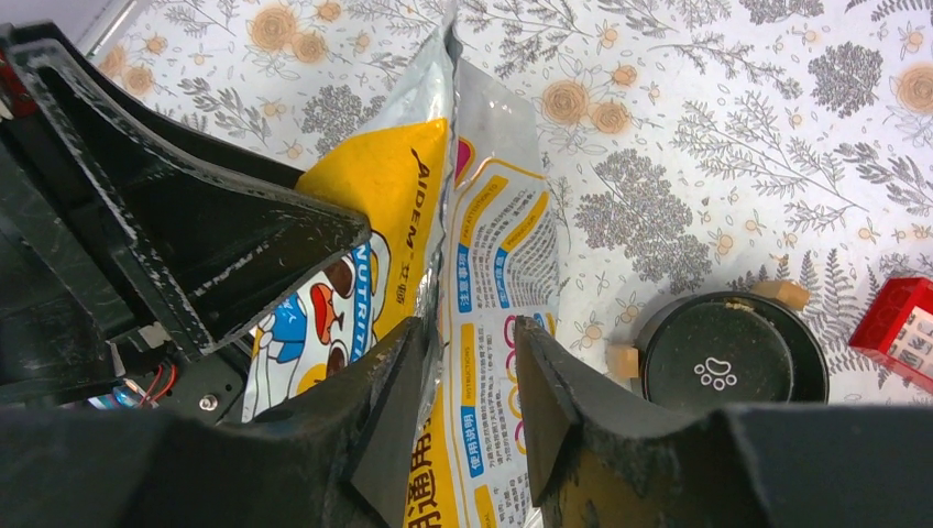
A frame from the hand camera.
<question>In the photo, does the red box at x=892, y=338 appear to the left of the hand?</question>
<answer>no</answer>
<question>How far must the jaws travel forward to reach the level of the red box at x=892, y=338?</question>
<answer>Something like 10.1 cm.</answer>
